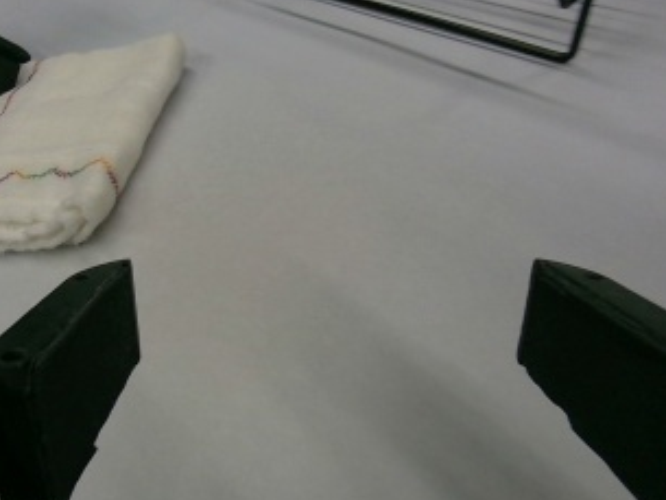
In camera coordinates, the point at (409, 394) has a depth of 5.8 in.
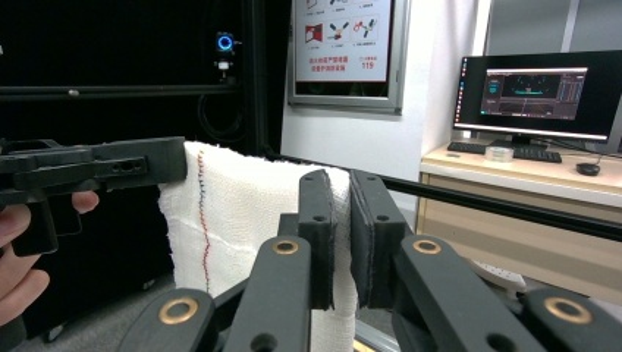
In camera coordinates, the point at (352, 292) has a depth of 4.4 in.
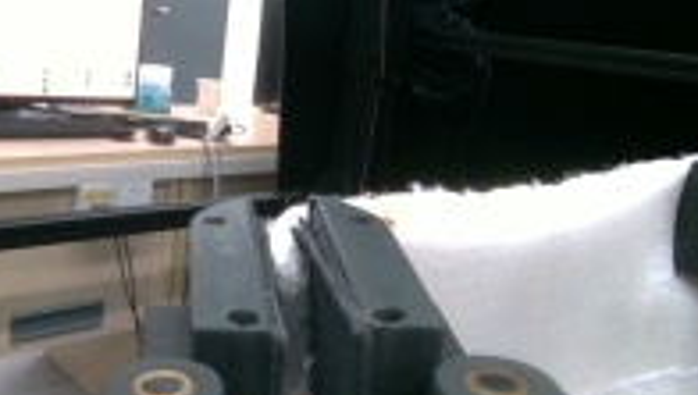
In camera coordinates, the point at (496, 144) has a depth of 58.5 in.
